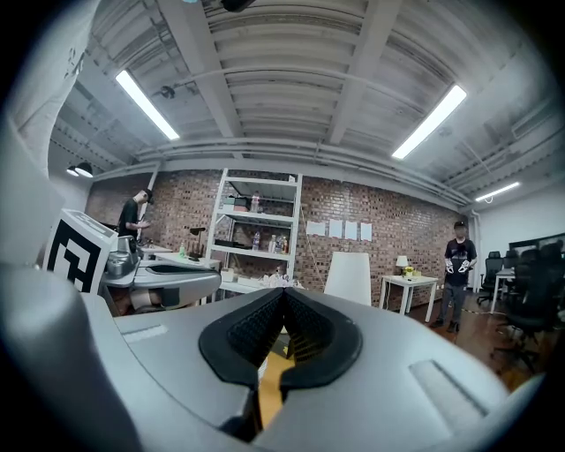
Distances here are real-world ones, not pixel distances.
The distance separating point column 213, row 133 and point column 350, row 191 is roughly 273 cm.
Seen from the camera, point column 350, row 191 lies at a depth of 217 cm.
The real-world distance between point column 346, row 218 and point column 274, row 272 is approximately 144 cm.
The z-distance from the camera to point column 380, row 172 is 195 cm.
